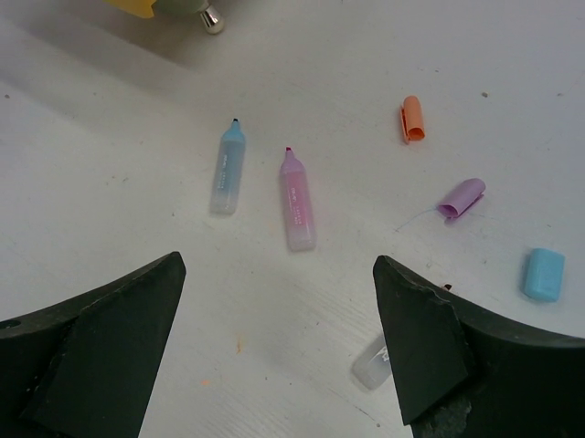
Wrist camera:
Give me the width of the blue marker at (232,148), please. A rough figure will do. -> 2 centimetres
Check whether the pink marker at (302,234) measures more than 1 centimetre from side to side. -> yep
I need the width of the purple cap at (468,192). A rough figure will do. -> 2 centimetres
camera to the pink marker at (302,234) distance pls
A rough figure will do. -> 31 centimetres
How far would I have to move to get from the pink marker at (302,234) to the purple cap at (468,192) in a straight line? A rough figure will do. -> 15 centimetres
